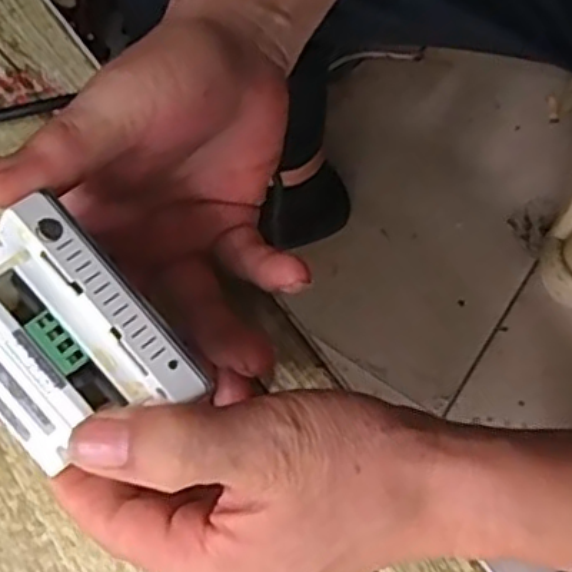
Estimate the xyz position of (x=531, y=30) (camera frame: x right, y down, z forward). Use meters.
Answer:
(0.163, -0.169, 0.527)

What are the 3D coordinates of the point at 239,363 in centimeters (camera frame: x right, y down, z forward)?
(-1.8, 2.9, 31.5)

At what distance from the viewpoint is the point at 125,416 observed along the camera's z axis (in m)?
0.25

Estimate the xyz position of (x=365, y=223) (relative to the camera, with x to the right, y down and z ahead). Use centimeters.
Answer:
(8.8, -7.0, 89.3)

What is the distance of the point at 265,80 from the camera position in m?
0.34

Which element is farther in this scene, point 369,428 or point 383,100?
point 383,100

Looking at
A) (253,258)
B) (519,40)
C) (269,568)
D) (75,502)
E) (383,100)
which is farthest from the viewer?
(383,100)

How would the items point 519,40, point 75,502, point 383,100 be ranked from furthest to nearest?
point 383,100, point 519,40, point 75,502

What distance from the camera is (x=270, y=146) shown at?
0.34m

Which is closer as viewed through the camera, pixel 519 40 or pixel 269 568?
pixel 269 568

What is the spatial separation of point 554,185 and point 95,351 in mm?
773

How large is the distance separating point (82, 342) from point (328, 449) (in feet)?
0.28

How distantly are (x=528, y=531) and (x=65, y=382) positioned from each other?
0.503ft

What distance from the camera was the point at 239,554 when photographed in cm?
26.6

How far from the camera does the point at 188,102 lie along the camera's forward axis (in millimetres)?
293

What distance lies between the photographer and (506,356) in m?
0.84

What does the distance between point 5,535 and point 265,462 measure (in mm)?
162

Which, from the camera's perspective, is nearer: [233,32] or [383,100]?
[233,32]

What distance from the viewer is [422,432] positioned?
27.5cm

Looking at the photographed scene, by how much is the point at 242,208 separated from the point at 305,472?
0.13 m

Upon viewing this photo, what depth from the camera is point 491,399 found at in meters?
0.83

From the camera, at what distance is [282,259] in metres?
0.32

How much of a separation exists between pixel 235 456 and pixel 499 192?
2.424 ft
